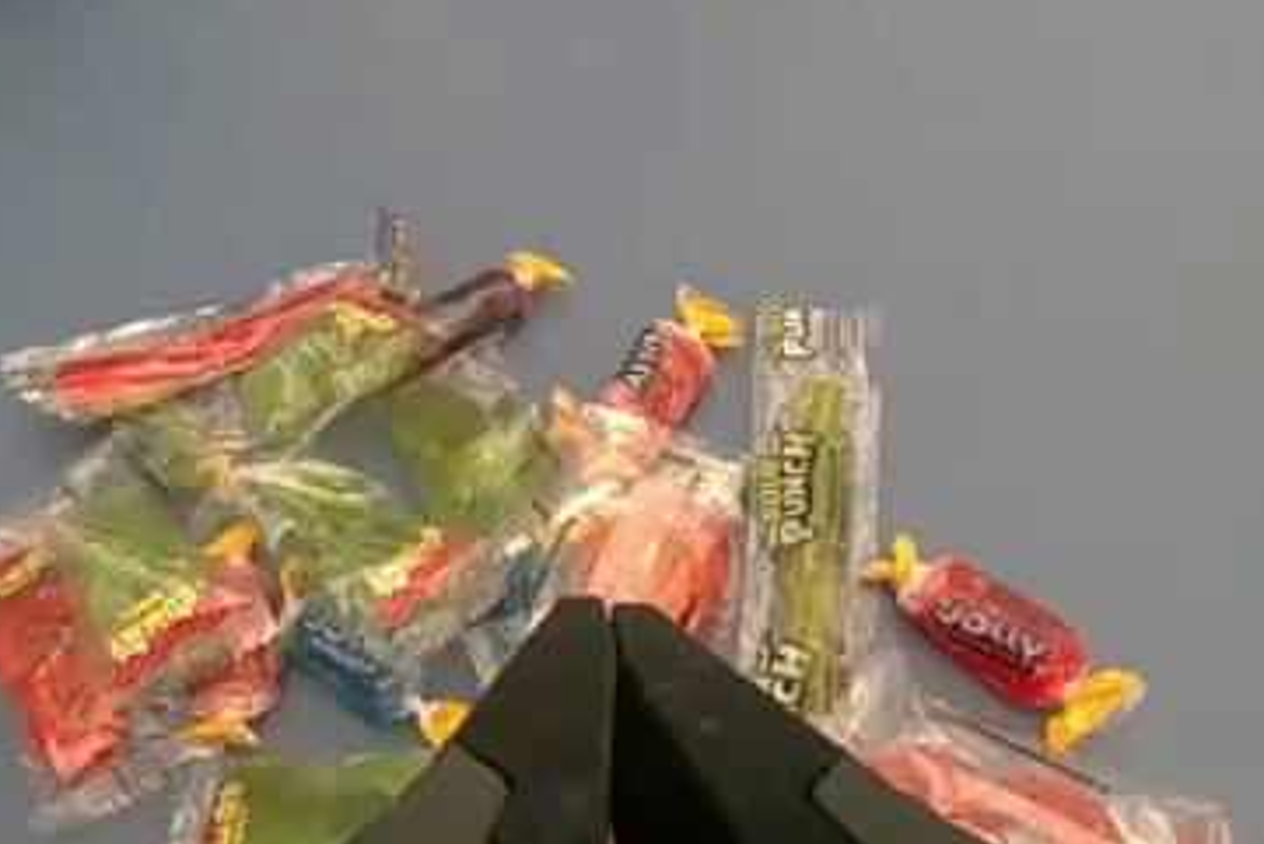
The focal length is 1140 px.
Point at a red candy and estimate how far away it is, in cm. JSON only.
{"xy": [1006, 639], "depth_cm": 21.6}
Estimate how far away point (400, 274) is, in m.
0.294
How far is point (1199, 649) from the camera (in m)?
0.216
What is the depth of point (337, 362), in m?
0.263
